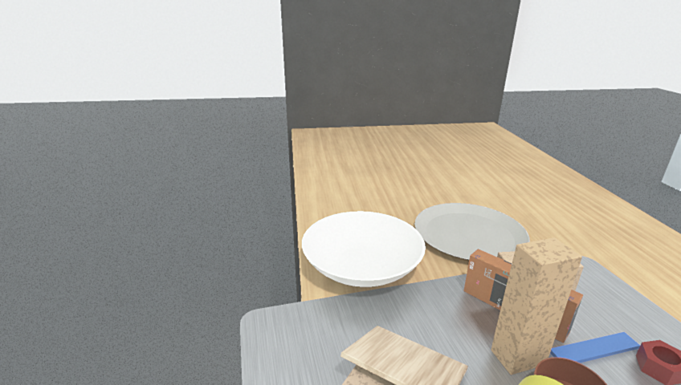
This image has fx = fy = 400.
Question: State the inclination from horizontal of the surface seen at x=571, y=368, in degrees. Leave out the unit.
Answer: 86

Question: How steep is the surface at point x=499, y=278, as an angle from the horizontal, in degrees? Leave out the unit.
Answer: 90

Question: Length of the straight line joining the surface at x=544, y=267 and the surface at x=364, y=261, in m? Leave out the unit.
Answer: 0.228

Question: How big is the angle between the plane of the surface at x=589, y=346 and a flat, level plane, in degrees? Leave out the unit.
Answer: 0

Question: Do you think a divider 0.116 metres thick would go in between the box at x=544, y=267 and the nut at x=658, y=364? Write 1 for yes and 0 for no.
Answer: 0

